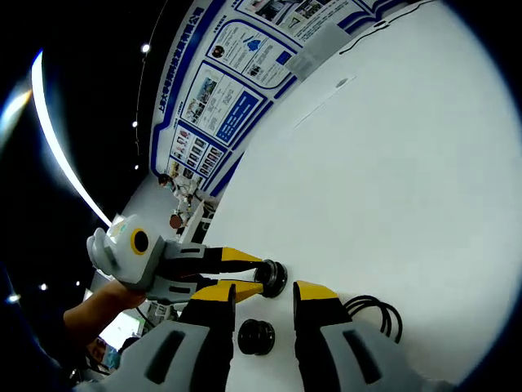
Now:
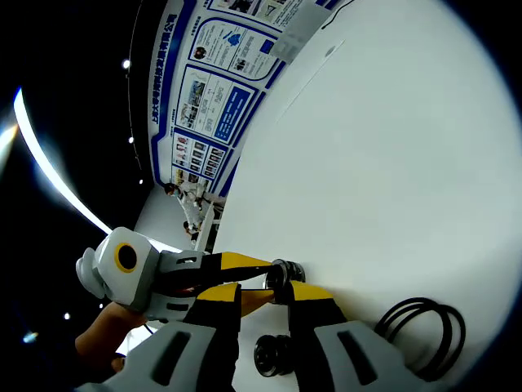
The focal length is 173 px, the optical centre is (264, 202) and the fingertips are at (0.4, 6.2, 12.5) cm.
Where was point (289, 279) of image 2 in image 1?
[276, 277]
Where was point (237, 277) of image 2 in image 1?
[233, 269]
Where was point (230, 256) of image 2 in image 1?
[229, 250]
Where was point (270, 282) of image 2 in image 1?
[259, 276]
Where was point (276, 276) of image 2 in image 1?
[265, 271]
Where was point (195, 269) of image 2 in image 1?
[198, 258]
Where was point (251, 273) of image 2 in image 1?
[245, 267]
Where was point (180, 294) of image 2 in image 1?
[182, 279]
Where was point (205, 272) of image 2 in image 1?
[206, 261]
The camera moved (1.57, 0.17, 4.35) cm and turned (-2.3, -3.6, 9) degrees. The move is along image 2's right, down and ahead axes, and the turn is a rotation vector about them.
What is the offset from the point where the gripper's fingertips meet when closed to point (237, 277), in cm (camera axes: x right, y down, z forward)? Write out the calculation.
Same point in image 1: (233, 269)
Lens distortion: too large to triangulate
Estimated depth: about 15.0 cm
Right of the camera: about -2.5 cm
Down from the camera: about 7.0 cm
Offset = (right, down, depth) - fingertips = (-2.5, 7.0, 15.0) - (0.4, 6.2, 12.5) = (-2.9, 0.8, 2.5) cm
Between the fingers? no
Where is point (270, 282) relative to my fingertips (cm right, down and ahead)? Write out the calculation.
Same point in image 1: (259, 276)
Lens distortion: too large to triangulate
Estimated depth: about 14.3 cm
Right of the camera: about 0.5 cm
Down from the camera: about 7.2 cm
Offset = (right, down, depth) - fingertips = (0.5, 7.2, 14.3) - (0.4, 6.2, 12.5) = (0.1, 1.0, 1.8) cm
Between the fingers? no
